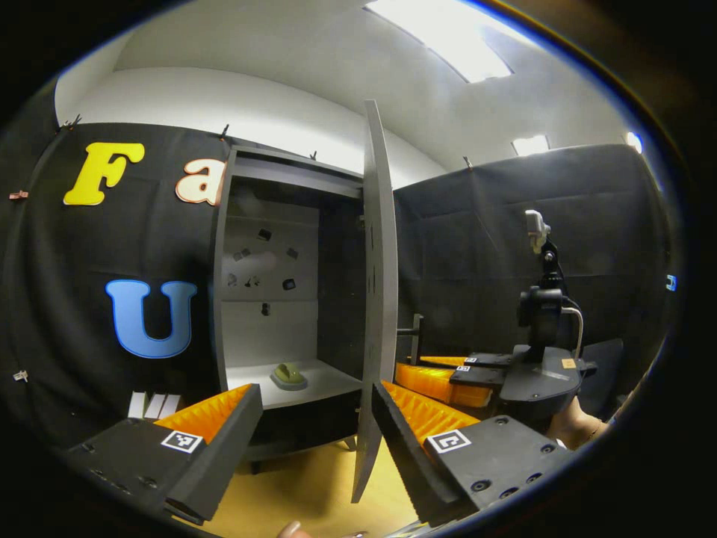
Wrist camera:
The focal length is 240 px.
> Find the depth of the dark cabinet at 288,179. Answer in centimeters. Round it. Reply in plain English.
Looking through the camera, the dark cabinet at 288,179 is about 52cm away.
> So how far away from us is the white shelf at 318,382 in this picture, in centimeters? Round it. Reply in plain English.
The estimated depth of the white shelf at 318,382 from the camera is 58cm.
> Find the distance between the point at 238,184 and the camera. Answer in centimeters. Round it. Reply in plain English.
The camera sees the point at 238,184 at a depth of 52cm.
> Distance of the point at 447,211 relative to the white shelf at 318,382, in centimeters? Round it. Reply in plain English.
Between the white shelf at 318,382 and the point at 447,211, the distance is 119cm.
